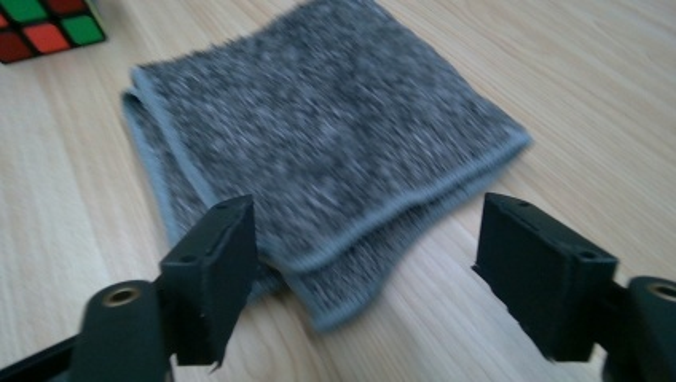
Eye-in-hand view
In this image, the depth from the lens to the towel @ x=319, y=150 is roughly 16.6 cm.
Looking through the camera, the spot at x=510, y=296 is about 8.2 cm away.
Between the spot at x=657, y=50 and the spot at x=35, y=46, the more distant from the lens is the spot at x=657, y=50.
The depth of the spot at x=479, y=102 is 18.5 cm.
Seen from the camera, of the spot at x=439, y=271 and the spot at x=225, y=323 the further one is the spot at x=439, y=271.
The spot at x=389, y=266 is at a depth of 14.1 cm.
